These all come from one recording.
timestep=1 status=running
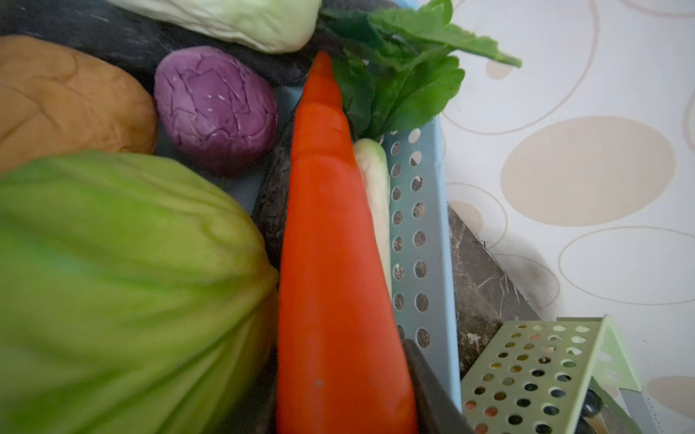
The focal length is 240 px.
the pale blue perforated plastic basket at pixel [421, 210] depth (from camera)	13.1 cm
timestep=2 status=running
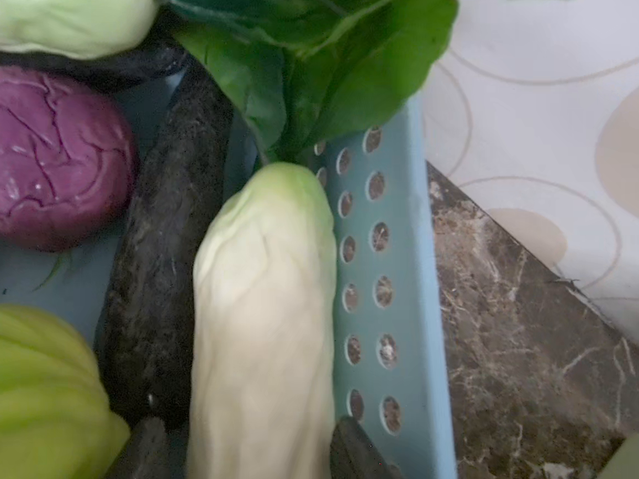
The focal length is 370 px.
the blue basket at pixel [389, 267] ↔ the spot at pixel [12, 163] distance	10.4 cm
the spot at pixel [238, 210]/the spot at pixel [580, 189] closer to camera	The spot at pixel [238, 210]
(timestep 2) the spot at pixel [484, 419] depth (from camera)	20.4 cm
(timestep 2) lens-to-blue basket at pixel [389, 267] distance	10.2 cm
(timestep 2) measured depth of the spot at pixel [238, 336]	8.5 cm
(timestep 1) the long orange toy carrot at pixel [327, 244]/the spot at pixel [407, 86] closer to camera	The long orange toy carrot at pixel [327, 244]
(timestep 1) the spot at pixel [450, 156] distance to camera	25.1 cm
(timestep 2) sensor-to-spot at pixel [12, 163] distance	8.6 cm
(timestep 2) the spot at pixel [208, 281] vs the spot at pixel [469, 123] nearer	The spot at pixel [208, 281]
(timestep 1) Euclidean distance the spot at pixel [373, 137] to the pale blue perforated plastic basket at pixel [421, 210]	5.4 cm
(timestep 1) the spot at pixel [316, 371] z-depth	6.4 cm
